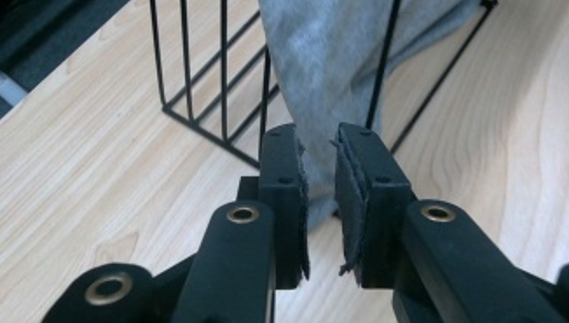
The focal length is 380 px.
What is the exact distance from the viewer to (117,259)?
8.93 inches

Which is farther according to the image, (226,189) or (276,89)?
(276,89)

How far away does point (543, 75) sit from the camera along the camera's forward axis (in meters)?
0.23

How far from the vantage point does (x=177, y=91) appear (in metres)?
0.29

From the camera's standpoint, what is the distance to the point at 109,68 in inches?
12.44

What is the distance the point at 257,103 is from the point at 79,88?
15.8cm

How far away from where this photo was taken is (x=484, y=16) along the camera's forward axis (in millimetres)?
261

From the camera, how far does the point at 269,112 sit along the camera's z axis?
0.855 feet

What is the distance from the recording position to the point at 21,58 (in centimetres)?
148.4

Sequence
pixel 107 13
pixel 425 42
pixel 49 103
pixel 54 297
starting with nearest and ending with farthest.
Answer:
pixel 54 297 < pixel 425 42 < pixel 49 103 < pixel 107 13

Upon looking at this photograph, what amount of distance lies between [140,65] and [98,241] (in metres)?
0.15

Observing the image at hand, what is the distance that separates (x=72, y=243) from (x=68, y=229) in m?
0.01

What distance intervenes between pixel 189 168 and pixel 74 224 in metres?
0.08

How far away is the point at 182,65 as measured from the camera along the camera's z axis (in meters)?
0.30

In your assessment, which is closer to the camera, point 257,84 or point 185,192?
point 185,192

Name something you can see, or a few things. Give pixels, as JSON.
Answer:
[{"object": "cloth", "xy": [330, 32]}]

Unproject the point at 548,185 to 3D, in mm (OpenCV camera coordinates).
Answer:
(140, 13, 197)

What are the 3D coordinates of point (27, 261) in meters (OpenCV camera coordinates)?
(-0.163, 0.063, 0.240)
